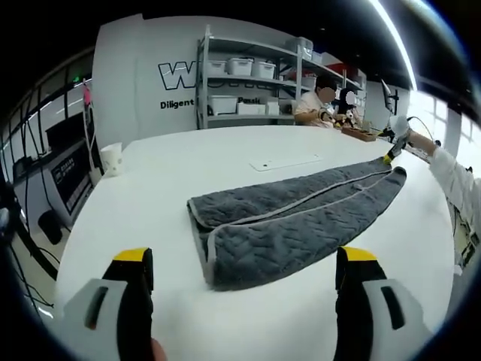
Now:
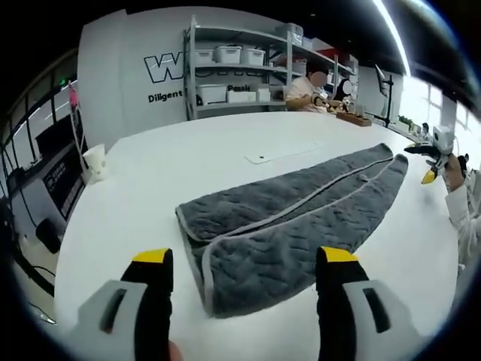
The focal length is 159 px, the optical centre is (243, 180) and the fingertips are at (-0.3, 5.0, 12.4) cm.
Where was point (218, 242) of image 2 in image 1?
[222, 227]
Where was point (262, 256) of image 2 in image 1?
[258, 241]
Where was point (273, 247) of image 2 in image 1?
[267, 234]
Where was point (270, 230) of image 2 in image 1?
[267, 222]
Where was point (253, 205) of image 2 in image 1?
[254, 202]
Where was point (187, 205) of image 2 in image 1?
[198, 198]
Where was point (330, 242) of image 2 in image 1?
[319, 236]
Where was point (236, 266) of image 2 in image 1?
[236, 246]
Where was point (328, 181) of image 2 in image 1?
[323, 188]
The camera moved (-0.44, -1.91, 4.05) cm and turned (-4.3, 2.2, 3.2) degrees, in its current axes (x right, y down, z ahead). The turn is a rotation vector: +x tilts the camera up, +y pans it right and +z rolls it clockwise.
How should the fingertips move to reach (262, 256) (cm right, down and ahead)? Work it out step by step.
In image 1: (258, 241)
Lens distortion: too large to triangulate
Estimated depth ≈ 15.3 cm
Right of the camera ≈ 2.1 cm
Down from the camera ≈ 8.0 cm
Offset = (right, down, depth) − fingertips = (2.1, 8.0, 15.3) − (-0.3, 5.0, 12.4) = (2.4, 3.0, 2.9) cm
Between the fingers? no
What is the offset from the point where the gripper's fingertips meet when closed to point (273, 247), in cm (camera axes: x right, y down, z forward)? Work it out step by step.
In image 1: (267, 234)
Lens distortion: small
With the camera's turn undone = (267, 234) rotated by (4.3, -2.2, -3.2) degrees = (263, 220)
Disparity in y = 220 − 247 = -27 px
Pixels from centre = 220 − 180 = 40 px
Depth = (focal length × move down − pixels from centre × move ahead) ÷ disparity = (159 × (-1.91) − 40 × 4.05) ÷ (-27) = (-303.69 − 162) ÷ (-27) = -465.69 ÷ (-27) = 17.2 cm
Right of the camera ≈ 3.5 cm
Down from the camera ≈ 7.8 cm
Offset = (right, down, depth) − fingertips = (3.5, 7.8, 17.2) − (-0.3, 5.0, 12.4) = (3.8, 2.8, 4.8) cm
Between the fingers? no
